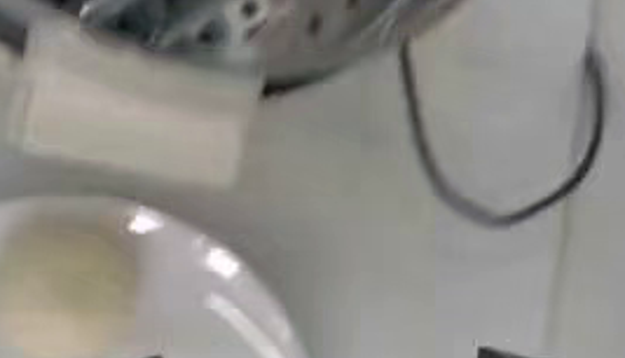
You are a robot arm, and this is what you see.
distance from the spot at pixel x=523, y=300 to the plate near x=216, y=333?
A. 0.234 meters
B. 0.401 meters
A.
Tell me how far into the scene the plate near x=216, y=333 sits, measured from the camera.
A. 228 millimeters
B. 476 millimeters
B.
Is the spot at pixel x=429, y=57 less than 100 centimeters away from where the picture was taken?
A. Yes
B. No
A.
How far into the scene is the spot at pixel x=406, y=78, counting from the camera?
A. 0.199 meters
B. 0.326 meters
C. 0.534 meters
C.
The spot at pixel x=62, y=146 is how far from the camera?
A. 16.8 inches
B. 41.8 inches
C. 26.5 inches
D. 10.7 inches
D.
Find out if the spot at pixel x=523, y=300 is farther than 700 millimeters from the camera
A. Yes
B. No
B.
